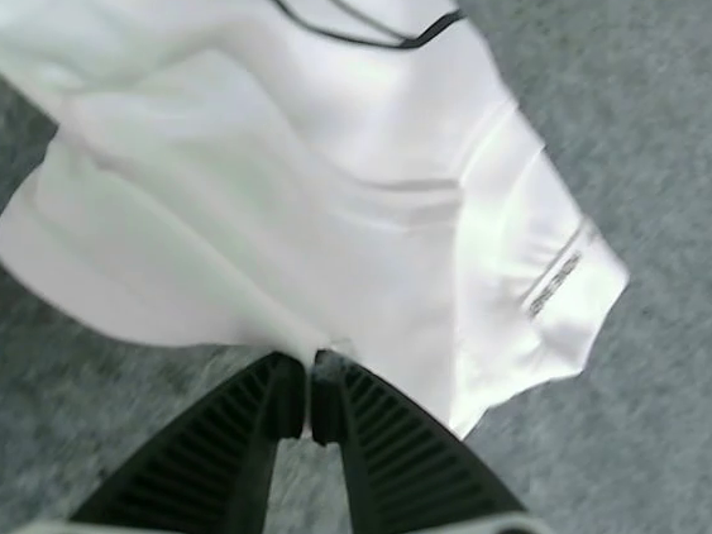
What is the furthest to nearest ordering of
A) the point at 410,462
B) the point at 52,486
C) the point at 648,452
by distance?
the point at 648,452 > the point at 52,486 > the point at 410,462

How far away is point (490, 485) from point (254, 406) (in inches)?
1.67

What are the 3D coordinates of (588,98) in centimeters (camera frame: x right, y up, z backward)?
(10.1, 7.4, -24.9)

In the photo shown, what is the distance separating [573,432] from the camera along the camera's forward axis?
22.5 centimetres

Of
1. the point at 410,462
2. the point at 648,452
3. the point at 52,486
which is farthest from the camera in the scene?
the point at 648,452

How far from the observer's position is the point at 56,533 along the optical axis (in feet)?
0.24

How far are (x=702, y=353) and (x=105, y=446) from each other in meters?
0.24

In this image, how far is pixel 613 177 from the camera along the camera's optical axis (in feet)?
0.81

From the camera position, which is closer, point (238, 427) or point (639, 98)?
point (238, 427)

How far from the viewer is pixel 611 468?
0.23 meters

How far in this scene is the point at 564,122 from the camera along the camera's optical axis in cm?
24.4

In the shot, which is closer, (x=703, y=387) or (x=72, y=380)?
(x=72, y=380)

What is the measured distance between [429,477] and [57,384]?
12.9cm

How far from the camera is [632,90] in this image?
257 mm

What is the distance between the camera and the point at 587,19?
0.26m

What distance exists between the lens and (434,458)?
0.298ft

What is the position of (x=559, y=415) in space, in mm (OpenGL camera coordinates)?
(78, -57, -224)

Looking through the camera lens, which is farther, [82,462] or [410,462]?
[82,462]

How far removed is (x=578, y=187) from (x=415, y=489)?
0.621 feet

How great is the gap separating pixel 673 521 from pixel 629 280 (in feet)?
0.32

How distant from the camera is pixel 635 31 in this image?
262 mm

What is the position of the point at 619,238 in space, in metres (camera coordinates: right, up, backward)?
(0.111, 0.012, -0.244)
